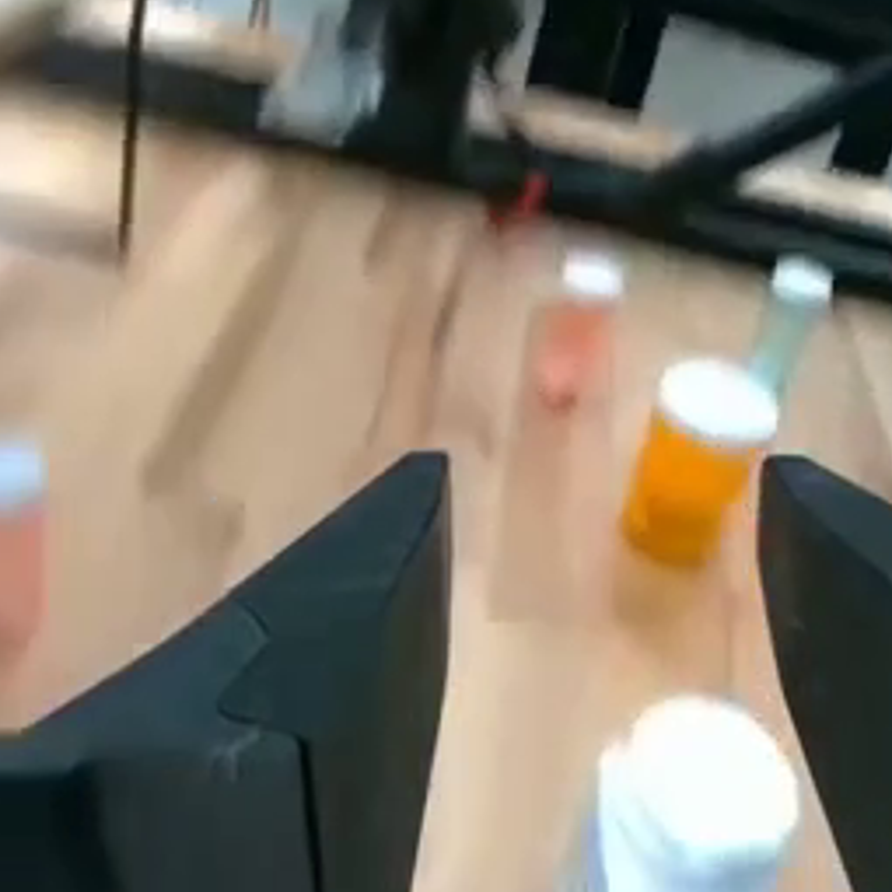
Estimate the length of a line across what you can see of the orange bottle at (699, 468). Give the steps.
Physical size ~ 7.9 cm
Opposite edges: (672, 564), (730, 363)
Size in the image = sqrt((730 - 672)**2 + (564 - 363)**2) = 209 px
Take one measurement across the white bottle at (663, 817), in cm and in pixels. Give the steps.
Physical size ~ 4.2 cm
Opposite edges: (597, 798), (785, 853)
Size in the image = sqrt((785 - 597)**2 + (853 - 798)**2) = 196 px
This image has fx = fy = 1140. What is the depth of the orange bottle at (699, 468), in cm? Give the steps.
Distance from the camera = focal length * physical size / size in the image = 1140 * 7.9 / 209 = 43.1 cm
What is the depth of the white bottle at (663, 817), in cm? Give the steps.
Distance from the camera = focal length * physical size / size in the image = 1140 * 4.2 / 196 = 24.4 cm
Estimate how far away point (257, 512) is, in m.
0.40
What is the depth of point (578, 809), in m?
0.33
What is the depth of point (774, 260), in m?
0.64
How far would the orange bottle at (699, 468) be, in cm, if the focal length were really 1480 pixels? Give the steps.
Distance from the camera = focal length * physical size / size in the image = 1480 * 7.9 / 209 = 55.9 cm
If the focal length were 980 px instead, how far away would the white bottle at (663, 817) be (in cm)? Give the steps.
Distance from the camera = focal length * physical size / size in the image = 980 * 4.2 / 196 = 21.0 cm
